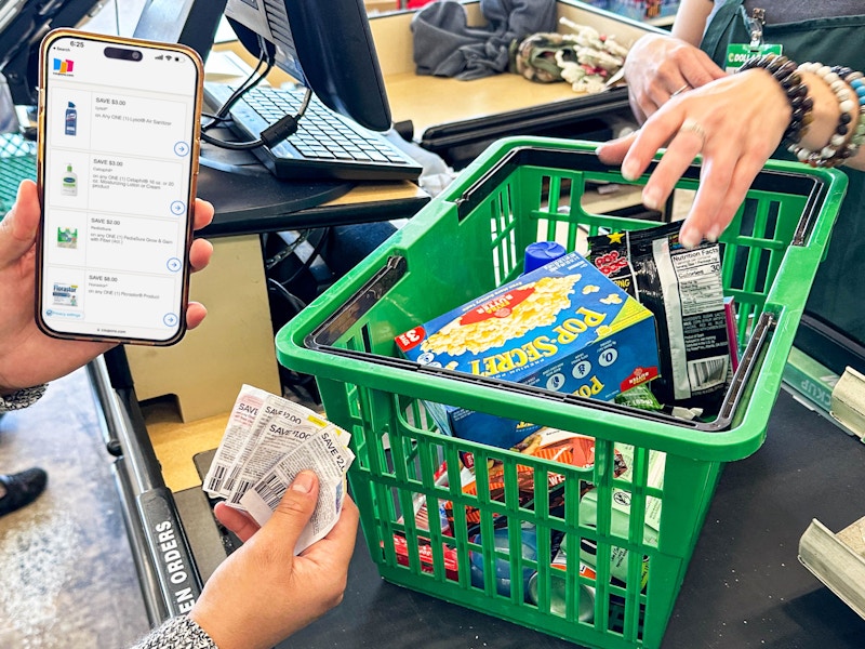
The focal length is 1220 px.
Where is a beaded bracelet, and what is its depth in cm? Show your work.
Pixel: (789, 90)
Opposite edges: (768, 54), (807, 131)
Size in the image = sqrt((807 - 768)^2 + (131 - 54)^2) = 86 px
True size ≈ 5.9 cm
Depth = focal length * true size / size in the image = 1220 * 5.9 / 86 = 83.7 cm
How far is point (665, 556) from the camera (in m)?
0.723
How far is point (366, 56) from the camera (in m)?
1.005
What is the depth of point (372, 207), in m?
1.070
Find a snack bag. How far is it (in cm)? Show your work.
Pixel: (675, 307)
Opposite edges: (640, 232), (718, 409)
Size in the image = sqrt((718 - 640)^2 + (409 - 232)^2) = 193 px
True size ≈ 13.4 cm
Depth = focal length * true size / size in the image = 1220 * 13.4 / 193 = 84.7 cm
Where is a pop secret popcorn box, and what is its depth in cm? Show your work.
Pixel: (539, 343)
Opposite edges: (409, 358), (651, 317)
Size in the image = sqrt((651 - 409)^2 + (358 - 317)^2) = 245 px
True size ≈ 16.1 cm
Depth = focal length * true size / size in the image = 1220 * 16.1 / 245 = 80.2 cm
